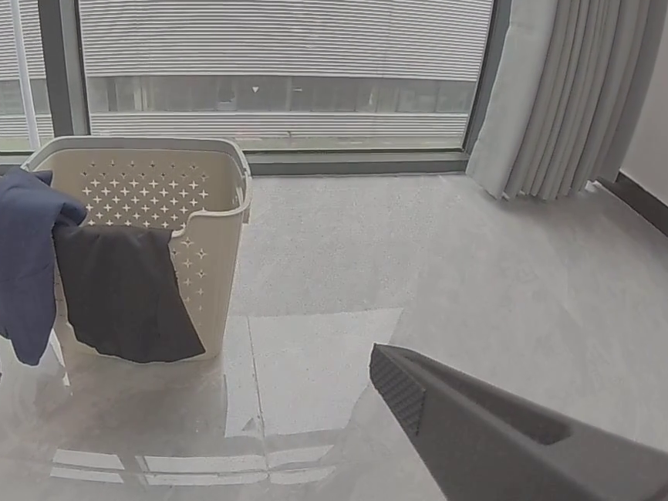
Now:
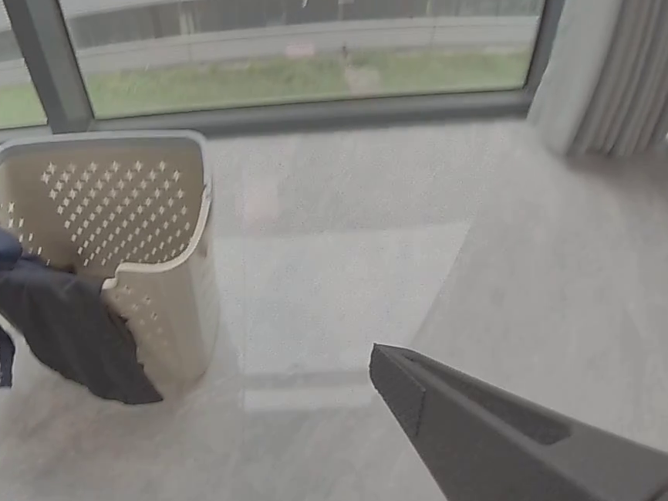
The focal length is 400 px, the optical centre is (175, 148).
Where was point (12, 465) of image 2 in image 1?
[33, 446]
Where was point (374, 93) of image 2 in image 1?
[338, 149]
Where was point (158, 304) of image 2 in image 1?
[208, 260]
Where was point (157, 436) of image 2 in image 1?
[181, 410]
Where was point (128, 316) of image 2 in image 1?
[179, 273]
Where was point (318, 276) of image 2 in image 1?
[305, 282]
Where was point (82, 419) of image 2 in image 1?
[105, 399]
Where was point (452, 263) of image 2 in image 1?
[413, 273]
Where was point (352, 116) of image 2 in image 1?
[320, 166]
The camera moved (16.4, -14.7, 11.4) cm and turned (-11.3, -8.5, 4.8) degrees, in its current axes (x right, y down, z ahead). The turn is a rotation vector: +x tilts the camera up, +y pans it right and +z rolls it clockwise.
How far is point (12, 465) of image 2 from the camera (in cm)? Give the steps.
In image 1: (33, 446)
Lens distortion: too large to triangulate
Depth by eye ≈ 52.6 cm
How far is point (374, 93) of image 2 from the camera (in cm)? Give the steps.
In image 1: (338, 149)
Lens distortion: too large to triangulate
Depth by eye ≈ 113.9 cm
